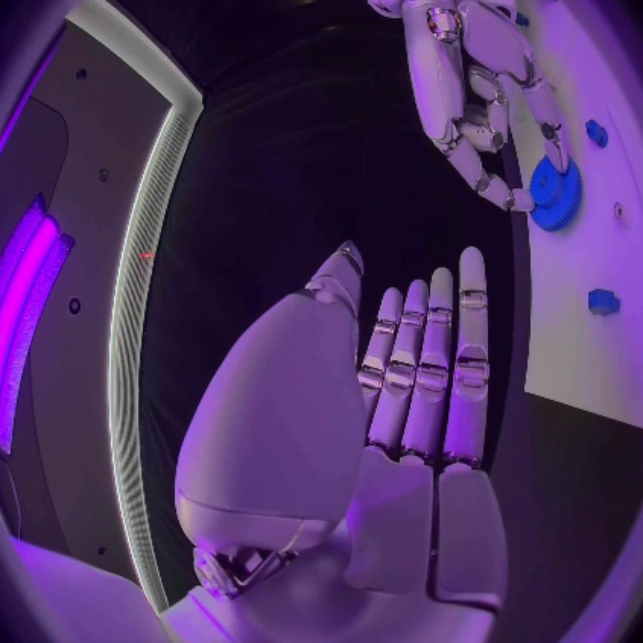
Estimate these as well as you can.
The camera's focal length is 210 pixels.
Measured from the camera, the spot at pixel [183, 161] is 102.7 cm away.
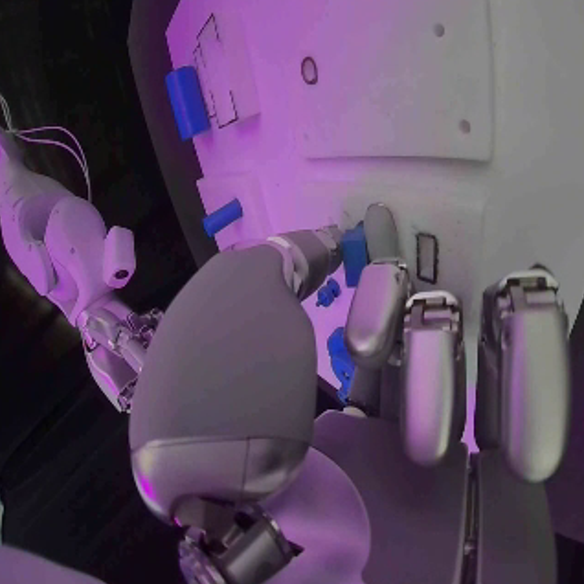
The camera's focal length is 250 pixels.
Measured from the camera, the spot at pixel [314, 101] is 12.0 cm away.
